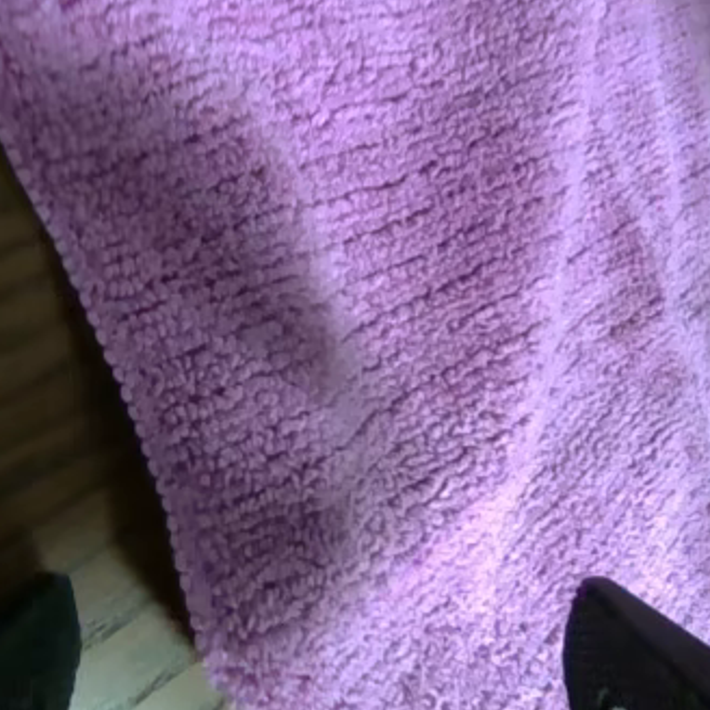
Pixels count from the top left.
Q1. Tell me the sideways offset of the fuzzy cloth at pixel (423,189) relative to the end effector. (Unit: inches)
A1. Right 0.9 inches

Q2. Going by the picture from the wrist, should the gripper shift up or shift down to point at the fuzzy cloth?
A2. Up

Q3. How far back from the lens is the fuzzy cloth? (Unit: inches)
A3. 5.4 inches

